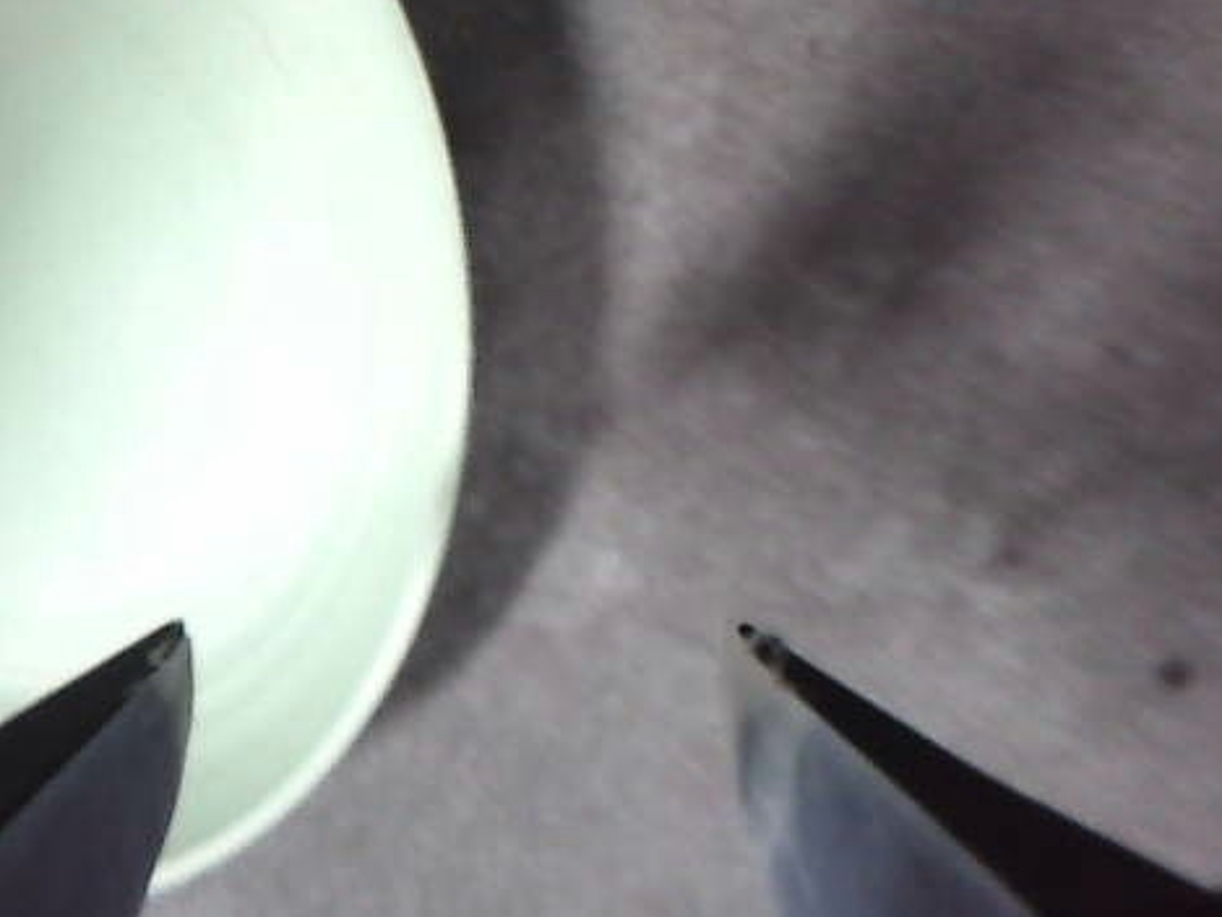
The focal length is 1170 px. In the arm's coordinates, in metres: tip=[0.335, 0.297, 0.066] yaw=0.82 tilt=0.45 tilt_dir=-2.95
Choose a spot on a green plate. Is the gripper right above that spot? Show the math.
Green plate: pixel (14, 300)
Going straight down, the gripper lands at: (596, 559)
Offset right in the picture ≈ -0.106 m
Offset up in the picture ≈ 0.038 m
Picture right, in the arm's axes = (cos(yaw), sin(yaw)) = (cos(0.82), sin(0.82)) = (0.682, 0.731)
Picture up, in the arm's axes = (-sin(yaw), cos(yaw)) = (-0.731, 0.682)
Move = offset right × picture right + offset up × picture up = -0.106 × (0.682, 0.731) + 0.038 × (-0.731, 0.682) = (-0.100, -0.052) m
Goal = tip + move = (0.335, 0.297) + (-0.100, -0.052) = (0.235, 0.245) m
Distance to move = √((-0.100)² + (-0.052)²) = 0.113 m
Lined up (within 0.02 m)? 0.113 ≥ 0.02, so no
